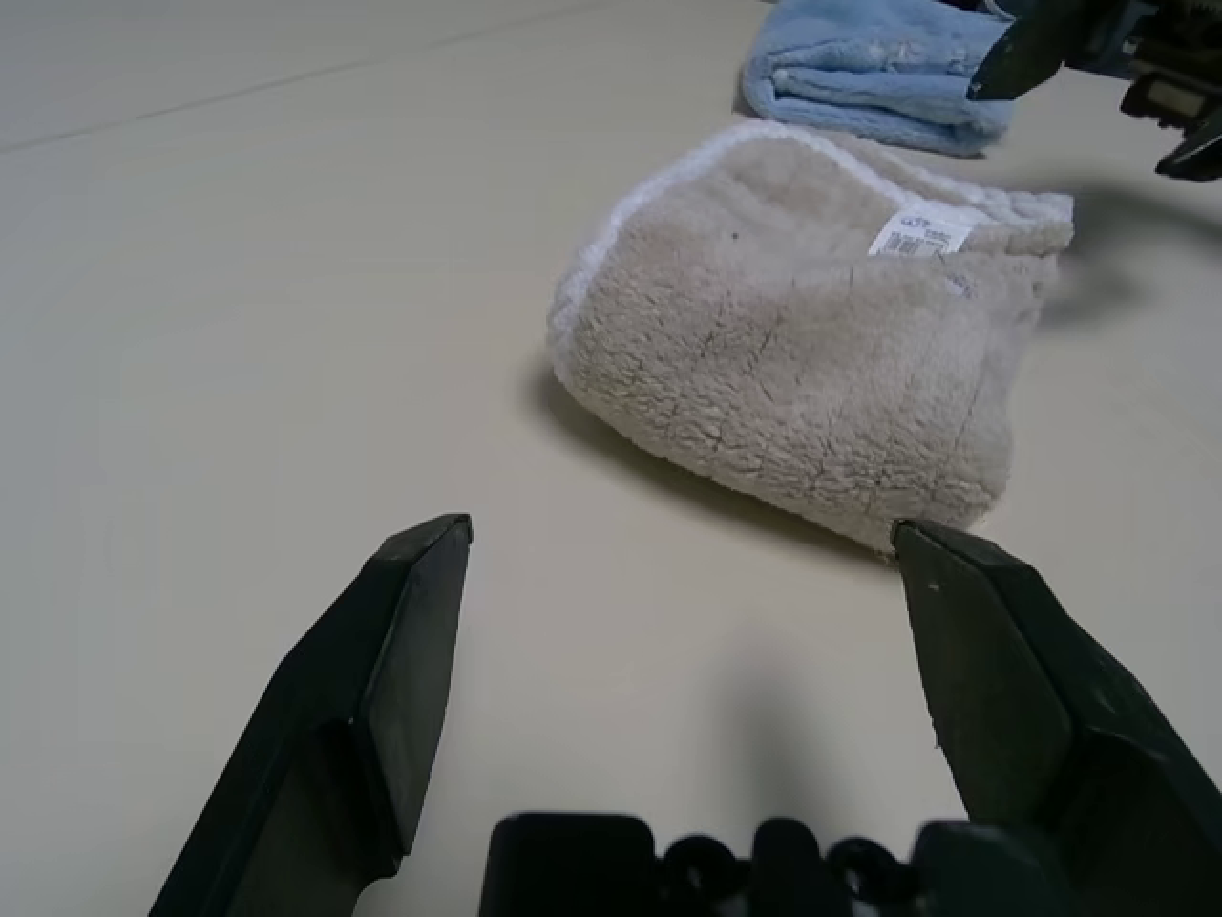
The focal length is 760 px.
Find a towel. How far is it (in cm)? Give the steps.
Location: (799, 316)
Opposite edges: (574, 262), (1011, 384)
Size in the image = sqrt((1011 - 574)^2 + (384 - 262)^2) = 454 px
Physical size ≈ 12.0 cm
Depth = focal length * physical size / size in the image = 760 * 12.0 / 454 = 20.1 cm
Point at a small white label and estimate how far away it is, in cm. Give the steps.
Location: (913, 234)
Opposite edges: (881, 233), (969, 233)
Size in the image = 969 - 881 = 88 px
Physical size ≈ 3.0 cm
Depth = focal length * physical size / size in the image = 760 * 3.0 / 88 = 25.9 cm
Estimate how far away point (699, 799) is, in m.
0.149
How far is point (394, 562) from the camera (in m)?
0.098
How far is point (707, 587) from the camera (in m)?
0.184
